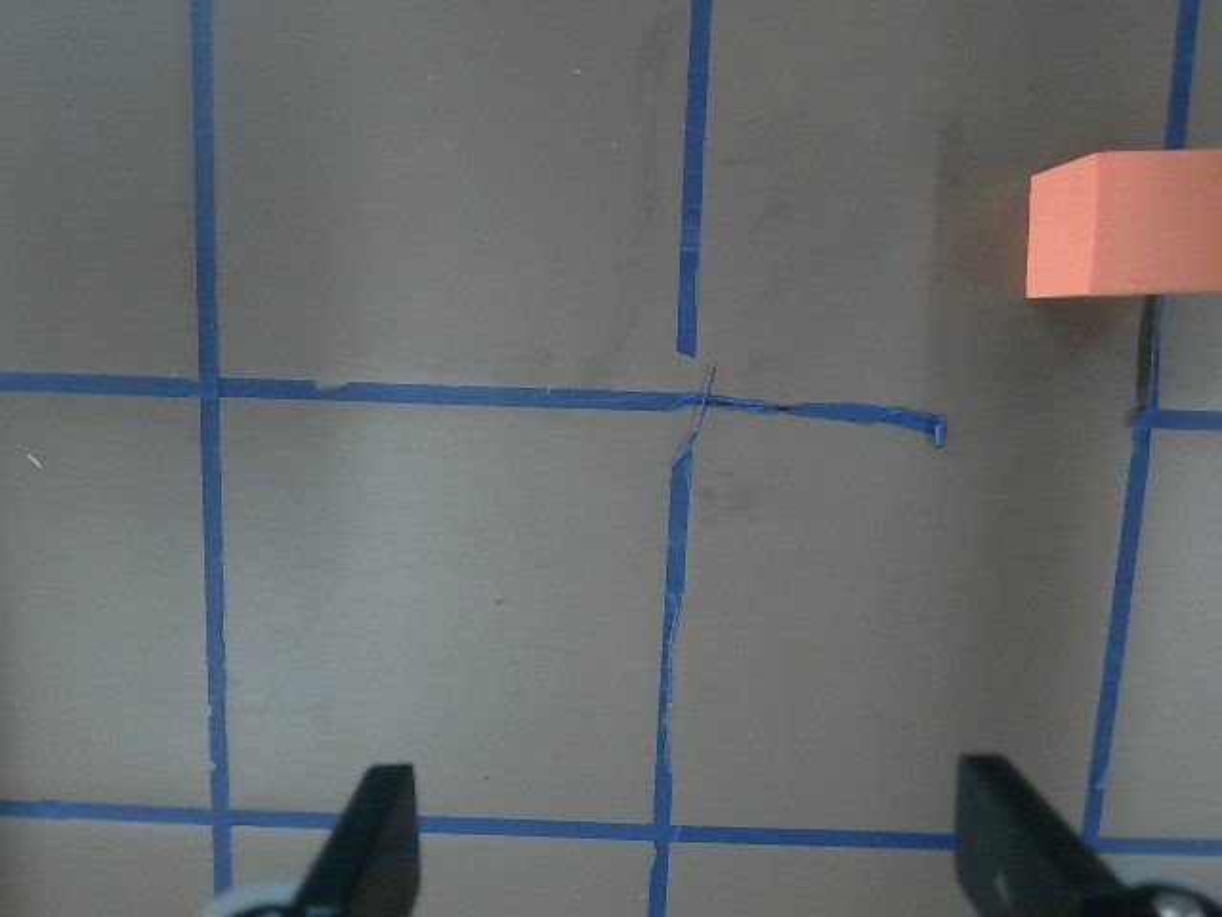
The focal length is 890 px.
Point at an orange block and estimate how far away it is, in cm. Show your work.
Position in the image: (1127, 224)
Opposite edges: (1122, 151), (1126, 292)
Apparent span = sqrt((1126 - 1122)^2 + (292 - 151)^2) = 141 px
Actual span: about 6.0 cm
Distance from the camera = focal length * actual span / apparent span = 890 * 6.0 / 141 = 37.9 cm
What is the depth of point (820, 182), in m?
0.436
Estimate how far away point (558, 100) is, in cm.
43.2
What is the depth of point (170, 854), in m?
0.493
